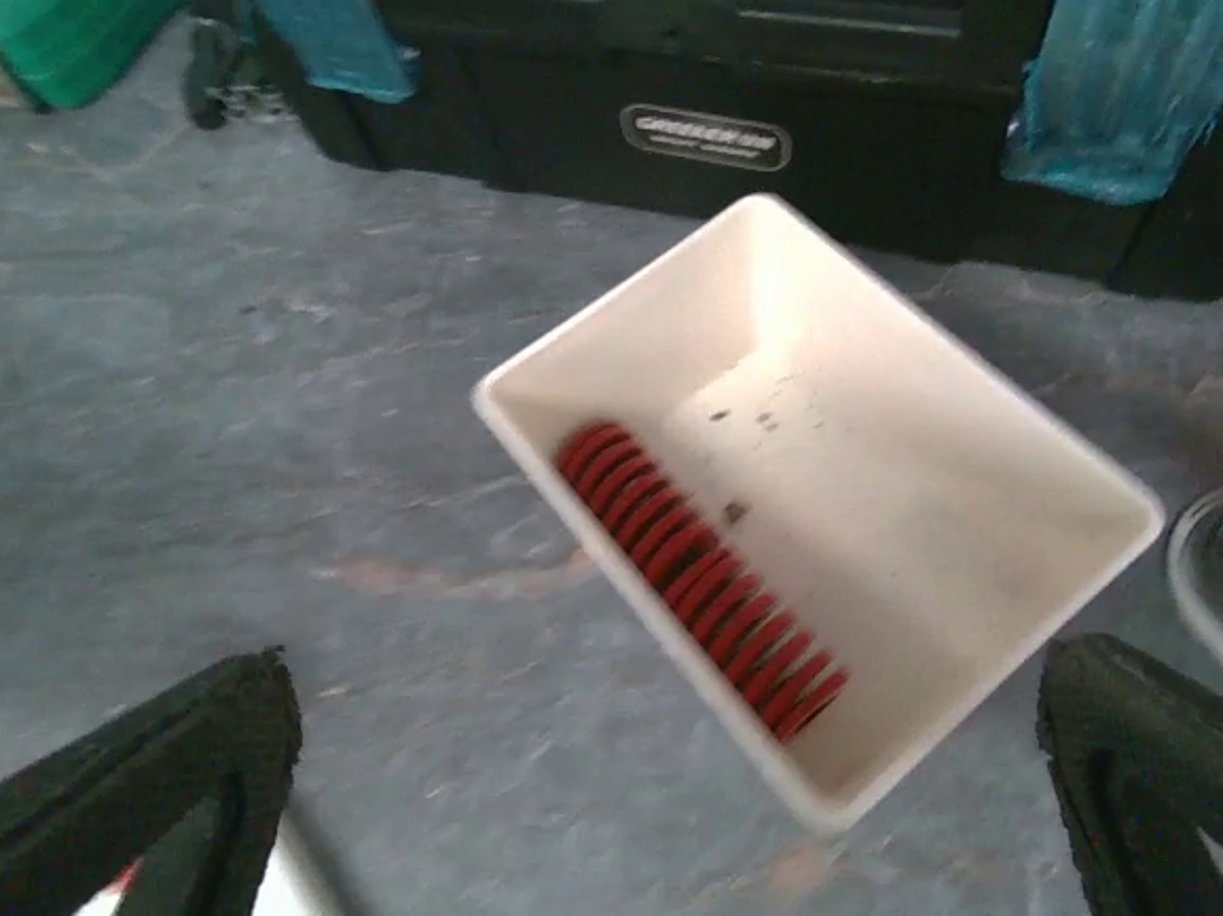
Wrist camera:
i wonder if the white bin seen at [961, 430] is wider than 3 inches Yes
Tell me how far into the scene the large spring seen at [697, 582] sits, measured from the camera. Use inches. Approximately 9.1 inches
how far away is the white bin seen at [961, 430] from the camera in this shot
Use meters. Approximately 0.232 meters
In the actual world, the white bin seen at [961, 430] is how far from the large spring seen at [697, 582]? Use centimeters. Approximately 8.6 centimeters
